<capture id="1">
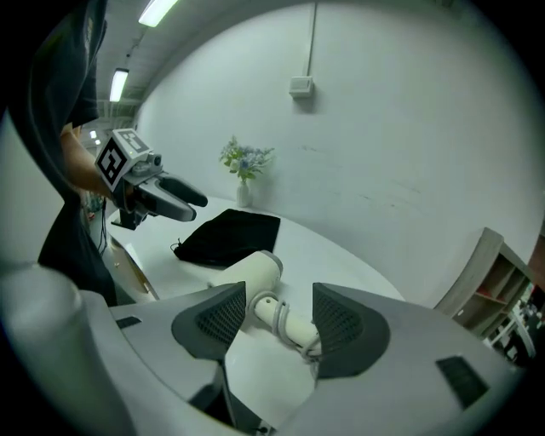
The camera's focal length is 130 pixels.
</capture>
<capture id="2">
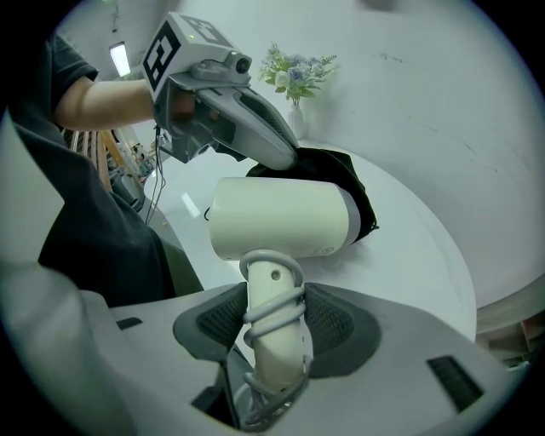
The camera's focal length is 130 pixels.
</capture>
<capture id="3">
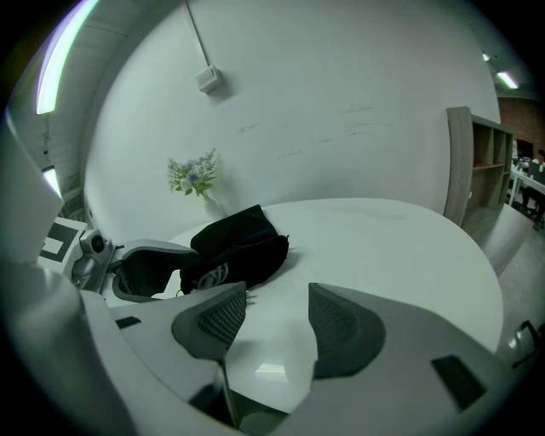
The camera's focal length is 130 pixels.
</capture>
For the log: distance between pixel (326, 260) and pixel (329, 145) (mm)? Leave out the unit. 422
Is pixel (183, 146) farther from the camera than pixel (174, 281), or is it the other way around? pixel (183, 146)
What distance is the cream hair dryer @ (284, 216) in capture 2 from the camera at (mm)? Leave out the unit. 99
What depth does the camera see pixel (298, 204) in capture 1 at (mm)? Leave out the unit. 571
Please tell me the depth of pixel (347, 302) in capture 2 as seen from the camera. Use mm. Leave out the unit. 65
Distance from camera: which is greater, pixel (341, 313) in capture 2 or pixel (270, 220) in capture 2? pixel (270, 220) in capture 2
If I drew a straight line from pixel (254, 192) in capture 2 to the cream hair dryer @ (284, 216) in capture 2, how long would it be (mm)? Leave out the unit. 31
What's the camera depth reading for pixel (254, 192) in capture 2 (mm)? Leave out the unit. 101
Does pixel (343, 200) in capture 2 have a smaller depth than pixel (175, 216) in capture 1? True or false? True
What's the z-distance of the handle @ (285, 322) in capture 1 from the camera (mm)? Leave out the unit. 141
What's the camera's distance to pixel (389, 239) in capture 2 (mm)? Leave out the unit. 177
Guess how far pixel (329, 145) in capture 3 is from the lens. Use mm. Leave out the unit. 419
